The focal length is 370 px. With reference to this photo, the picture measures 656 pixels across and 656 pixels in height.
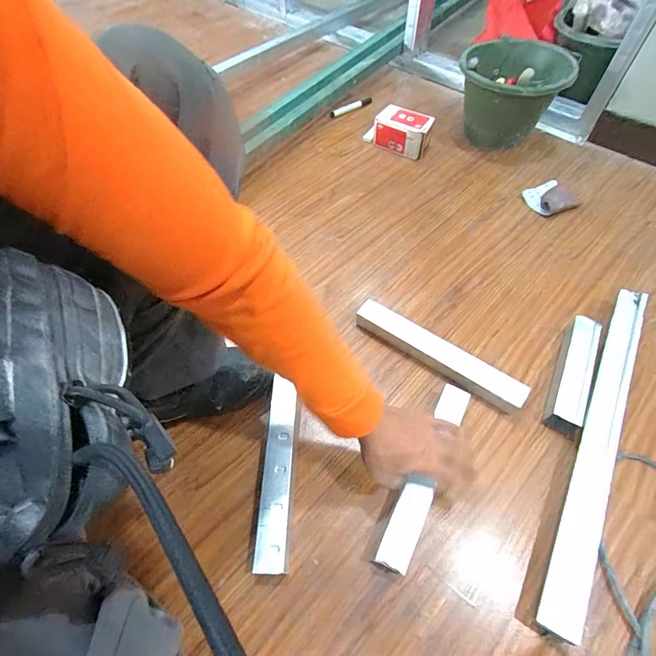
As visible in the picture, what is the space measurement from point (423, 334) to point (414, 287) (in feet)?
0.448

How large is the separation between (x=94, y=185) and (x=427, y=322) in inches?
22.29

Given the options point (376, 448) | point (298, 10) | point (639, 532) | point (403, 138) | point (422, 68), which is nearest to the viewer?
point (376, 448)

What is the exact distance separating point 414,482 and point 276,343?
30.0cm

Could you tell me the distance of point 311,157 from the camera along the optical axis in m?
0.969

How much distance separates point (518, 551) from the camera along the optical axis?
0.475 m

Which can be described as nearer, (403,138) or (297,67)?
(403,138)

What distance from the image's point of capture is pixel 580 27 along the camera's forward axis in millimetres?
955

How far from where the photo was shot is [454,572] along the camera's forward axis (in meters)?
0.465

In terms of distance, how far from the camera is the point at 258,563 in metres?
0.447

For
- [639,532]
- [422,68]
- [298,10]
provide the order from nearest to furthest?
1. [639,532]
2. [422,68]
3. [298,10]

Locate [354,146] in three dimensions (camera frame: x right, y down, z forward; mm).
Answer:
(69, -484, 986)

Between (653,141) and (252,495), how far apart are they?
133.8 cm

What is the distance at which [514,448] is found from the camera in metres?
0.544

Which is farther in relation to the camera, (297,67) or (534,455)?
(297,67)

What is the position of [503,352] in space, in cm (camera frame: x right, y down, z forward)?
(30.2, 4.3, 63.9)

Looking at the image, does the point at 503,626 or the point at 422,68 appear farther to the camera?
the point at 422,68

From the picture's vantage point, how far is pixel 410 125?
90.5 cm

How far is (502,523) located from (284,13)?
73.16 inches

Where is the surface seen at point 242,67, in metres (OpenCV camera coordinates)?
(-0.295, -0.898, 1.276)

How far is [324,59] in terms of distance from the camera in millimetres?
1317

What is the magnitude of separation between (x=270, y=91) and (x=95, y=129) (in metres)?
1.333

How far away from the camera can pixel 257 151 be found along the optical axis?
2.843ft
